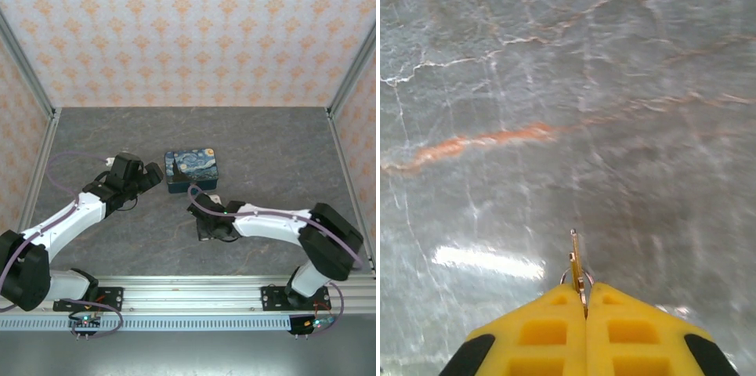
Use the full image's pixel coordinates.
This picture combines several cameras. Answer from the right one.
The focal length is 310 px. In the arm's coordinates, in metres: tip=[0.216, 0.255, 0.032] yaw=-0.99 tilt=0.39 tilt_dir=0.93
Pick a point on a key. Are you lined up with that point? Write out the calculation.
Key: at (576, 262)
Spot straight below the gripper: (596, 276)
Offset right in the image ≈ -0.007 m
Offset up in the image ≈ 0.006 m
Image right, in the arm's axes = (cos(yaw), sin(yaw)) = (cos(-0.99), sin(-0.99)) = (0.549, -0.836)
Image up, in the arm's axes = (-sin(yaw), cos(yaw)) = (0.836, 0.549)
Move = offset right * image right + offset up * image up = -0.007 * (0.549, -0.836) + 0.006 * (0.836, 0.549) = (0.001, 0.009) m
Target = tip + move = (0.216, 0.255) + (0.001, 0.009) = (0.217, 0.264) m
Length of the move = sqrt(0.001^2 + 0.009^2) = 0.009 m
Lined up (within 0.02 m)? 0.009 < 0.02, so yes
